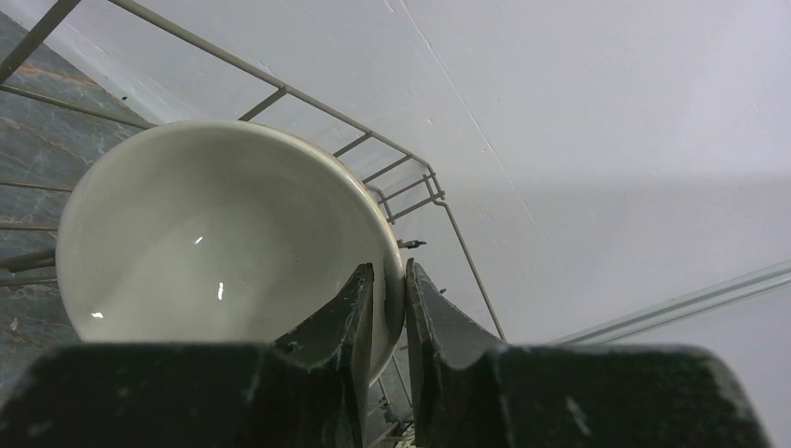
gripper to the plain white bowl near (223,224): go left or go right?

Left for the plain white bowl near (223,224).

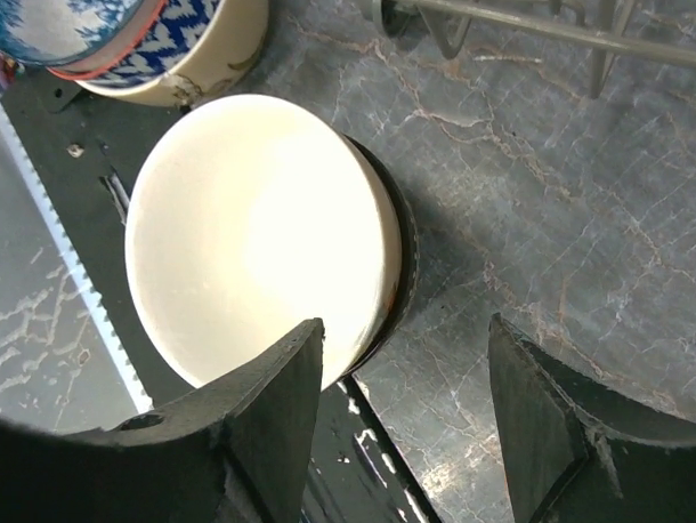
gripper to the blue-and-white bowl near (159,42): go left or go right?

Left for the blue-and-white bowl near (159,42).

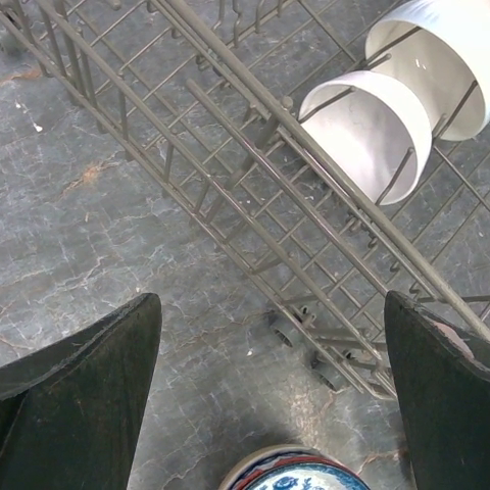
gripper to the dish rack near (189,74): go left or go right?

Left for the dish rack near (189,74).

